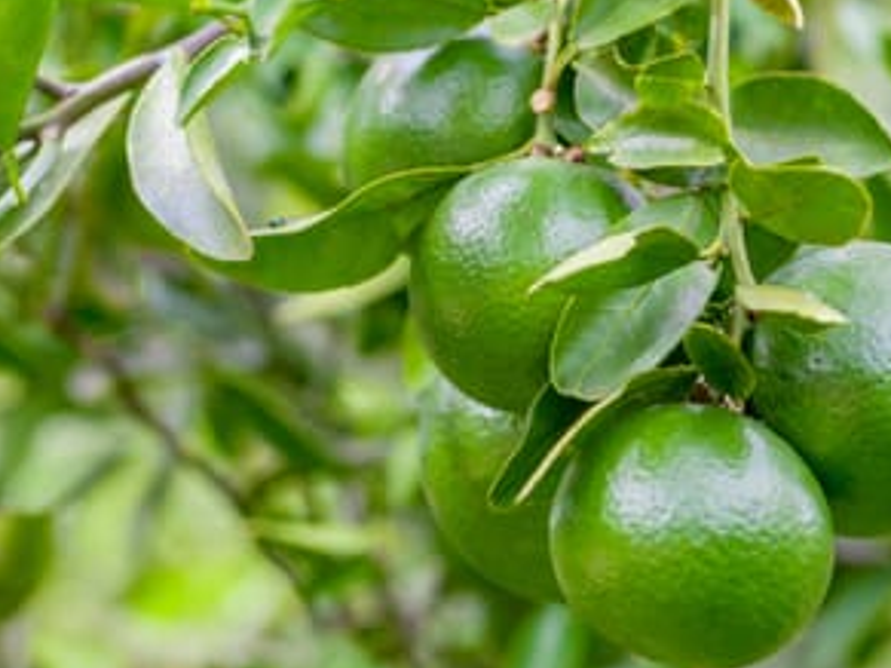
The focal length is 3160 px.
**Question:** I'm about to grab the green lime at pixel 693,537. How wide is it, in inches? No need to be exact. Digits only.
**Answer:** 2

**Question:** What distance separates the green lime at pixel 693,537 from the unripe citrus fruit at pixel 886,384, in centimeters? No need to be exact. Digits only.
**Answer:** 6

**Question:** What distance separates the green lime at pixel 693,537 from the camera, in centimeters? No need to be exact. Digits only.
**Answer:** 63

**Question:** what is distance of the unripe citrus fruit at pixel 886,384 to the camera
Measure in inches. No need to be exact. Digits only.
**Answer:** 25

